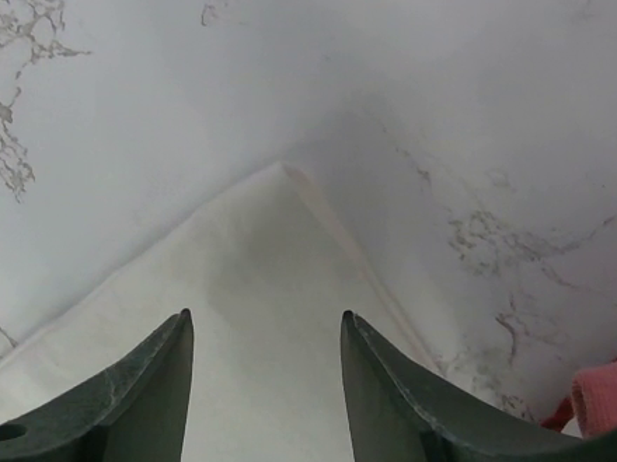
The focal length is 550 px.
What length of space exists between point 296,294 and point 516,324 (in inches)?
2.52

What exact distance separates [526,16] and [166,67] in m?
0.11

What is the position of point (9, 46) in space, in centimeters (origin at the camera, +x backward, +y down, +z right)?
(-18.4, -6.4, -10.3)

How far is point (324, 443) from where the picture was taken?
0.555 ft

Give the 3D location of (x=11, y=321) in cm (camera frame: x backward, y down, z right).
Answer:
(-18.8, 3.2, -10.7)

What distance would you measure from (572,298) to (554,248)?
1.5cm

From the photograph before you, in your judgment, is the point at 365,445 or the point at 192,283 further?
the point at 192,283

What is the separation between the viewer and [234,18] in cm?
17.0

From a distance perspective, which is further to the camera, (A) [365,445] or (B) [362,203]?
(B) [362,203]

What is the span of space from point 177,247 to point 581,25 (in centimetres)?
13.2

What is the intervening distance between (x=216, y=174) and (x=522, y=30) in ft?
0.32

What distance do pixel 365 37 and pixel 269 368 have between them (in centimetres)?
10.4

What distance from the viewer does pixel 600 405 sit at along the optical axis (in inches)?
3.53

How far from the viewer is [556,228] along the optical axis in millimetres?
155

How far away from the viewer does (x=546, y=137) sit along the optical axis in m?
0.15

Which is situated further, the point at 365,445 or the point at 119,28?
the point at 119,28

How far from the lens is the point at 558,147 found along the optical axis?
154 mm

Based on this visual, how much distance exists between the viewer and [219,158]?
17.2 cm

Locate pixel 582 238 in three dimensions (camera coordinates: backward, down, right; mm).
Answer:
(-154, 2, 75)

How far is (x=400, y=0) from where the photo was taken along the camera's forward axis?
0.16 m

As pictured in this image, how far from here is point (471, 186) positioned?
159 millimetres
